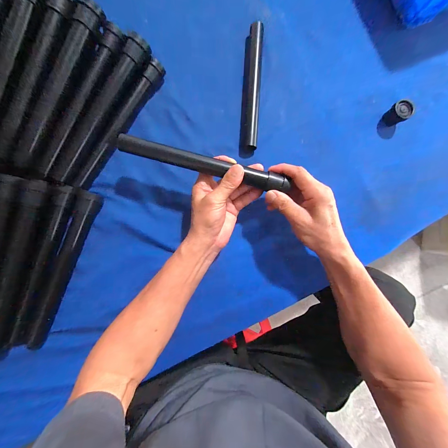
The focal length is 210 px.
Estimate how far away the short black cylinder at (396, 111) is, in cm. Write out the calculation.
Edge pixels: (385, 126), (410, 102)
Real size ≈ 6.3 cm
Apparent size = √((410 − 385)² + (126 − 102)²) = 35 px
Depth = focal length × real size / apparent size = 210 × 6.3 / 35 = 37.8 cm
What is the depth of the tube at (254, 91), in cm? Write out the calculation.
Edge pixels: (256, 21), (254, 147)
Real size ≈ 22.2 cm
Apparent size = √((256 − 254)² + (147 − 21)²) = 126 px
Depth = focal length × real size / apparent size = 210 × 22.2 / 126 = 37.0 cm
